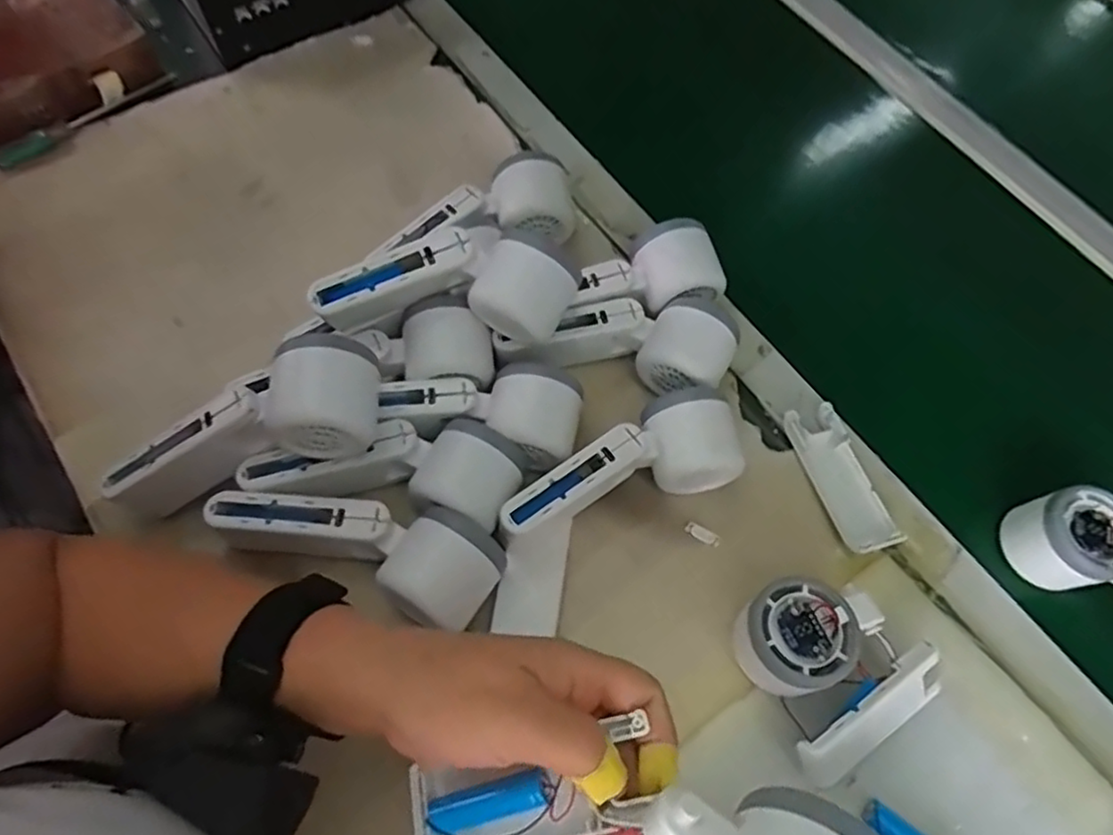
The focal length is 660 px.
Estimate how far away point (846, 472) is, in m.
0.45
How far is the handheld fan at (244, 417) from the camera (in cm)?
38.5
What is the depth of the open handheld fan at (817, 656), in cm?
38.3
